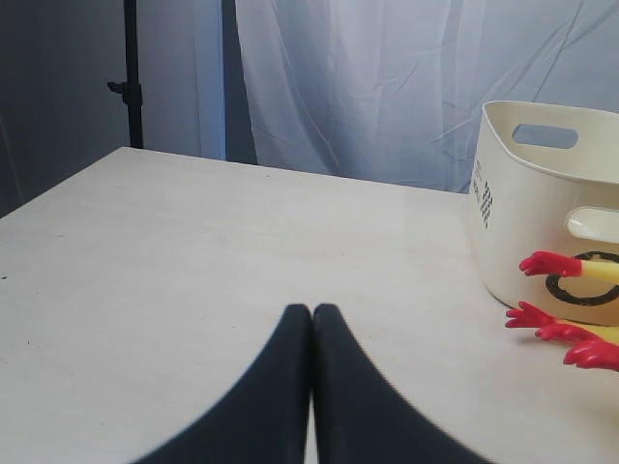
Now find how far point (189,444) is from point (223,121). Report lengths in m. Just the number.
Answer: 1.040
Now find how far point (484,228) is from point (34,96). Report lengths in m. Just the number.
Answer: 1.118
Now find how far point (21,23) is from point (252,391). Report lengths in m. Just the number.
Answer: 1.263
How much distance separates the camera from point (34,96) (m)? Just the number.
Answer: 1.156
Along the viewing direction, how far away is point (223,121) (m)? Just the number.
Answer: 1.062
